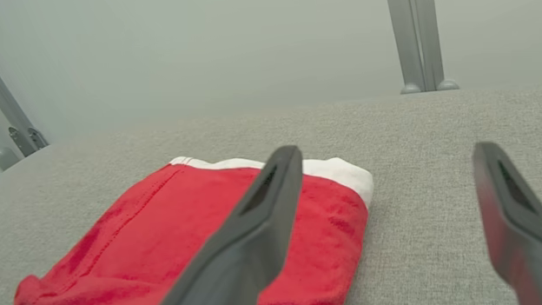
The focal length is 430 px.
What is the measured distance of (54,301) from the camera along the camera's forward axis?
0.821 ft

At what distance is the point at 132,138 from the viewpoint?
0.585m

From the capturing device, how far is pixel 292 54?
81.4cm

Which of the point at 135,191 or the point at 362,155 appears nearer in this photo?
the point at 135,191

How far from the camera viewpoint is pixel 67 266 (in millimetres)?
284

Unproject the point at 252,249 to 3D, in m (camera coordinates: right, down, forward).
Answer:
(-0.003, 0.018, 0.084)

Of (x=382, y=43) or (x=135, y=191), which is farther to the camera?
(x=382, y=43)

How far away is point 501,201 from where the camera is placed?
8.0 cm

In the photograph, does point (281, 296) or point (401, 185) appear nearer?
point (281, 296)

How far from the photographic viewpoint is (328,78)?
0.811 metres

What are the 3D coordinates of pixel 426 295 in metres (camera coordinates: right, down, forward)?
(0.086, 0.081, 0.233)

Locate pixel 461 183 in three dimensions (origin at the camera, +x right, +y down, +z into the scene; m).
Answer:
(0.136, 0.024, 0.290)

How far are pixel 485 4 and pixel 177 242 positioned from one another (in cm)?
59.0

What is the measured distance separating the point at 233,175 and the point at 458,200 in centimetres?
15.8

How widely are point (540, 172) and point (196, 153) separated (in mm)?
333

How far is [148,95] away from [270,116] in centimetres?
58.8

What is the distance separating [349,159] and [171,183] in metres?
0.141

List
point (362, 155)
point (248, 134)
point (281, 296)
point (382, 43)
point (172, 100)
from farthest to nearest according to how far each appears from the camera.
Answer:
point (172, 100) > point (382, 43) > point (248, 134) > point (362, 155) > point (281, 296)

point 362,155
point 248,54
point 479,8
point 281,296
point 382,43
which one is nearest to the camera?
point 281,296

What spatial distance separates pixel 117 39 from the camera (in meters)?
0.968

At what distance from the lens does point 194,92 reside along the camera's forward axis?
96.8 centimetres

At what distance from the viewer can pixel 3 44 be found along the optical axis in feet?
3.653

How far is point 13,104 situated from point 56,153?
67.6 cm
